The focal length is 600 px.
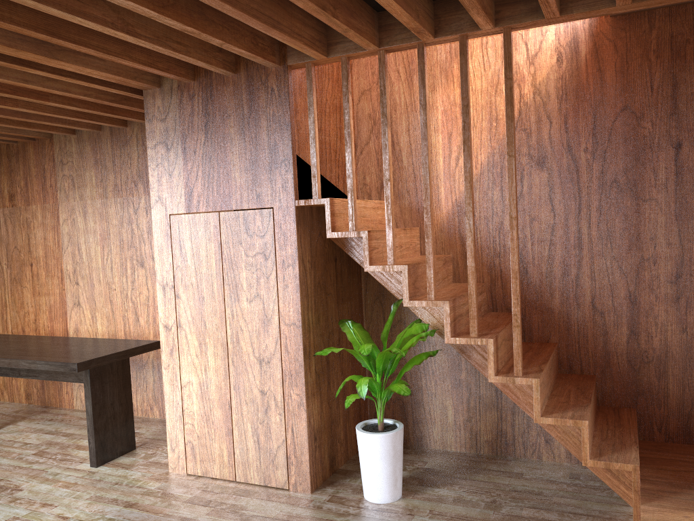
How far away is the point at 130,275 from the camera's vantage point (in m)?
4.77

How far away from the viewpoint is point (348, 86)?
3040 millimetres

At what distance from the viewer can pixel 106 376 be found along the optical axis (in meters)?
3.87

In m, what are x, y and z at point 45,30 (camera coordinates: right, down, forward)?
(-1.30, -0.98, 2.51)

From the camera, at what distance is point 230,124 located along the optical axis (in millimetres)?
3303

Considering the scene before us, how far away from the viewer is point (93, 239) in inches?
193

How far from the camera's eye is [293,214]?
3184 millimetres

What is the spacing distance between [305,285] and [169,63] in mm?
1384

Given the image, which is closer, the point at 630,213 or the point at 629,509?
the point at 629,509

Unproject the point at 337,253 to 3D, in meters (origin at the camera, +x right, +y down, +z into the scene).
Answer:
(-0.11, -0.06, 3.63)

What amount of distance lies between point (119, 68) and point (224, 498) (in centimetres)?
238

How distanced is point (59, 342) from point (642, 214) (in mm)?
3892

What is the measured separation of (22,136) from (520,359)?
14.0ft

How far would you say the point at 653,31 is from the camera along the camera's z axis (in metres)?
3.17

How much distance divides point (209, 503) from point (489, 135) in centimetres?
260

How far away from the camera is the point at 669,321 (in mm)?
3241

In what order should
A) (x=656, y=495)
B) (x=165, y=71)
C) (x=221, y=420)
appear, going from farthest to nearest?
(x=221, y=420), (x=165, y=71), (x=656, y=495)

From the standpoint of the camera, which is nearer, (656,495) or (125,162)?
(656,495)

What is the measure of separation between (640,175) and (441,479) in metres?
1.99

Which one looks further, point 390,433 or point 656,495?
point 390,433

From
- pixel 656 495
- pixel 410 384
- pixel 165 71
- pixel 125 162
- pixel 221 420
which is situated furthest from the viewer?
pixel 125 162

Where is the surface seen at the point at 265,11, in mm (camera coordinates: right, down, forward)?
(-382, -1055, 2511)

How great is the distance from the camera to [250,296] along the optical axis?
3.33m
